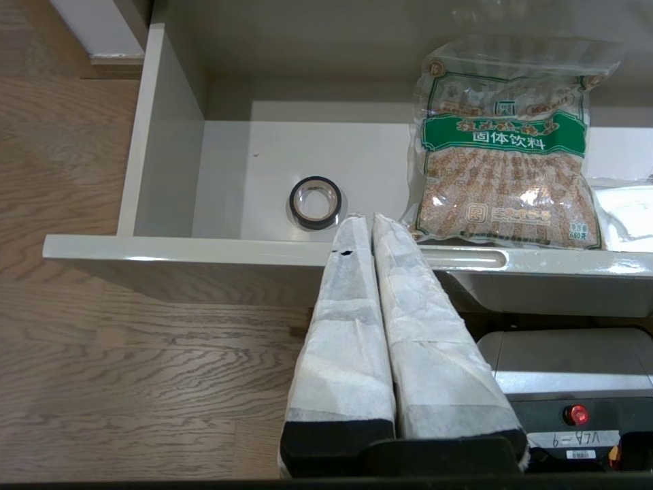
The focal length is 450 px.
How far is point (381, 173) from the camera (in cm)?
56.8
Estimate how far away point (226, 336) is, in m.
0.900
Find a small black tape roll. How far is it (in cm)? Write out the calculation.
Pixel: (316, 182)
Edges: (314, 176), (314, 229)
Span in the image = 229 - 176 = 53 px
Real span: about 6.7 cm
Distance from the camera = focal length * real span / span in the image = 450 * 6.7 / 53 = 56.9 cm
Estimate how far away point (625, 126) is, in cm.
57.6
